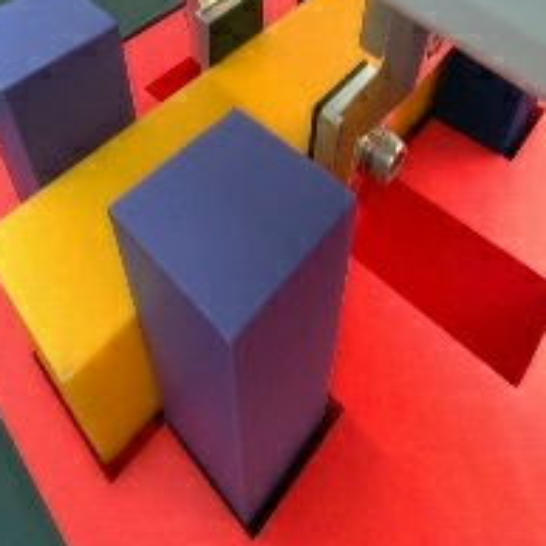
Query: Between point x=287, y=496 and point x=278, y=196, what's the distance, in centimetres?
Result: 5.7 cm.
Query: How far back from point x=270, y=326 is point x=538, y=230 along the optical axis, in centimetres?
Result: 7.9 cm.
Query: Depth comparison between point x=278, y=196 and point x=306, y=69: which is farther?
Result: Point x=306, y=69.
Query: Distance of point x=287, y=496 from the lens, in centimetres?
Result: 10.5 cm.
